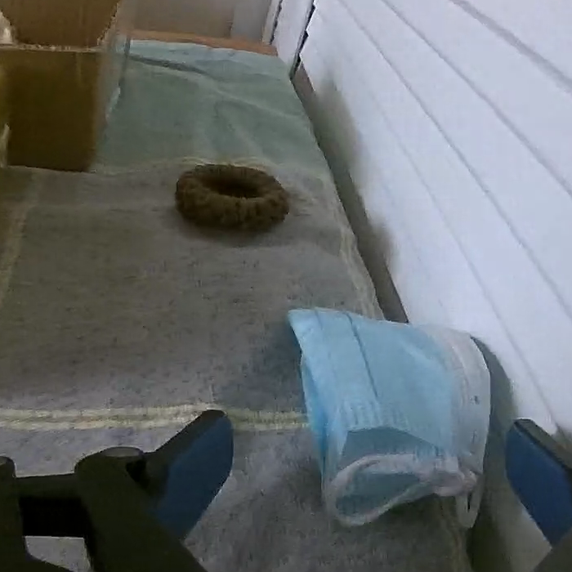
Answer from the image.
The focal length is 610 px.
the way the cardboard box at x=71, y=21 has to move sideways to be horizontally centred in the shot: right.
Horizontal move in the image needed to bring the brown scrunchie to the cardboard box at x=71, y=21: left.
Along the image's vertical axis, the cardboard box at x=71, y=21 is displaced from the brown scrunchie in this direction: up.
